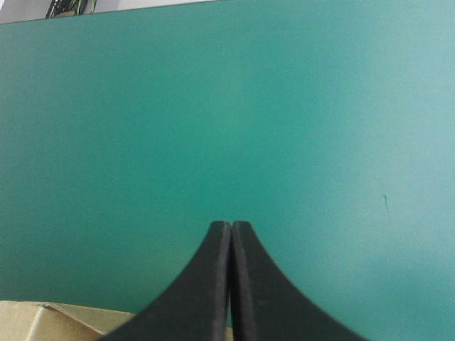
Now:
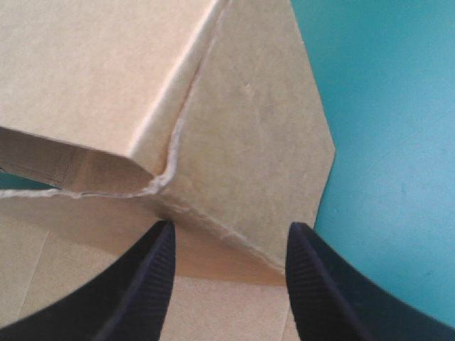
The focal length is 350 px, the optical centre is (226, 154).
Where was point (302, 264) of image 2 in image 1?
on the gripper
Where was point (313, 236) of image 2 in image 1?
on the gripper
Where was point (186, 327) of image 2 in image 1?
out of view
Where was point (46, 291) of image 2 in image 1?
out of view
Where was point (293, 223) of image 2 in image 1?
on the gripper
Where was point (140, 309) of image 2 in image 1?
on the gripper
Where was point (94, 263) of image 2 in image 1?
out of view
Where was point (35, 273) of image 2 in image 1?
out of view
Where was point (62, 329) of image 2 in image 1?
on the gripper
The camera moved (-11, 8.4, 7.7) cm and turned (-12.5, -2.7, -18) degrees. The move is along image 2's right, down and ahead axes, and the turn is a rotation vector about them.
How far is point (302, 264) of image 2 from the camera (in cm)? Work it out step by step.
Match in image 1: it moves with the camera, so can't triangulate
Depth by eye ≈ 10.0 cm
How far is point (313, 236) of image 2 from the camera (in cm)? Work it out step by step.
Match in image 1: it moves with the camera, so can't triangulate
Depth by eye ≈ 10.7 cm
